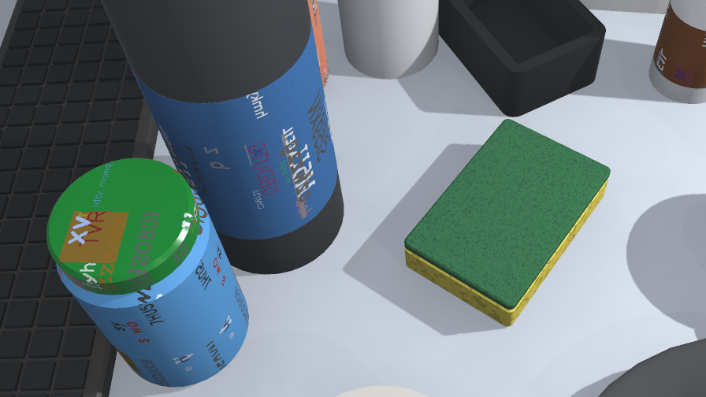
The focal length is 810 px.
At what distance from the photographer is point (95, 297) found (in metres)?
0.365

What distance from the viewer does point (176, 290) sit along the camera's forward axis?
1.212 ft

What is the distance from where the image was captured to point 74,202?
37.6cm

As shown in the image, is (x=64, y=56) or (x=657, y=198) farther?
(x=64, y=56)

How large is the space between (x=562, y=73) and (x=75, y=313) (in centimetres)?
33.4

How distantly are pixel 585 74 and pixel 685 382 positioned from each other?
216mm

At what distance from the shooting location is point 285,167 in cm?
40.8

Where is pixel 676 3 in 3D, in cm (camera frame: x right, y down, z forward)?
(19.4, -11.7, 48.4)

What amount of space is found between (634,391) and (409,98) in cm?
24.5

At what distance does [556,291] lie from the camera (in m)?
0.461

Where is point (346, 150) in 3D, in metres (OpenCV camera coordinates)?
(-0.004, -0.032, 0.533)

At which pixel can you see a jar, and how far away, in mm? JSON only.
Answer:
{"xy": [150, 270], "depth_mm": 353}

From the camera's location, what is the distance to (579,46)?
50.8cm

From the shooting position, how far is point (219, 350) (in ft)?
1.414

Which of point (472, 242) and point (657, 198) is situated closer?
point (472, 242)

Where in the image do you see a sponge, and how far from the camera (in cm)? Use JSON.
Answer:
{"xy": [506, 220], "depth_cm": 45.8}

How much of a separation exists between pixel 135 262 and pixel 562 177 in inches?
9.87

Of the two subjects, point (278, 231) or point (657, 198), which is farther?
point (657, 198)

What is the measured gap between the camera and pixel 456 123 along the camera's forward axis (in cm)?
53.7
